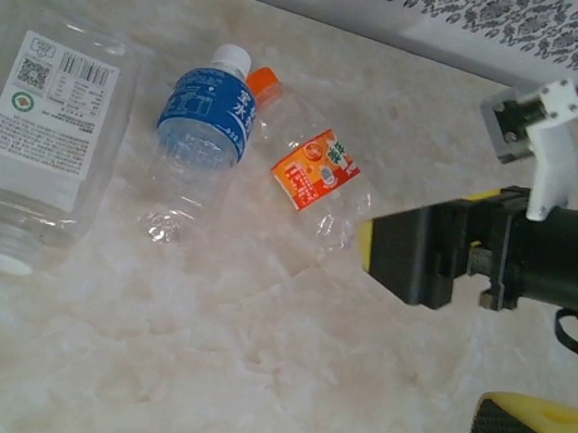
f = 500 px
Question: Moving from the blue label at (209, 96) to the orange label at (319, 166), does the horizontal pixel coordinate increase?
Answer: yes

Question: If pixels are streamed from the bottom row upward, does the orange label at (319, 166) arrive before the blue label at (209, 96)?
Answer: yes

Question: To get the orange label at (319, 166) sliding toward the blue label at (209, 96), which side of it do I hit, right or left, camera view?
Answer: right

